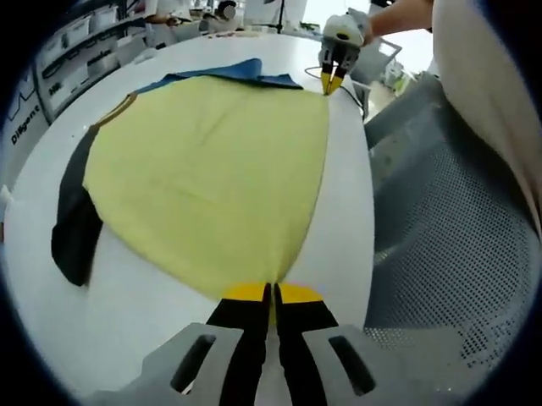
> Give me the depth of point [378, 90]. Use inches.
The range from the camera to point [378, 90] is 116.0 in.
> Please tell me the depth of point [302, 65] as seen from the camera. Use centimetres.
From where the picture was taken, point [302, 65] is about 44.0 cm away.
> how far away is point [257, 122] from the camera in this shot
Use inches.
The range from the camera to point [257, 122] is 8.8 in.
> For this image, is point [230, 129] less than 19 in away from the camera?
yes
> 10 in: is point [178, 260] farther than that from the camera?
no
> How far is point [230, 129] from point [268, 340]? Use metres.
The estimated distance from point [268, 340] to point [230, 129] is 0.225 m.
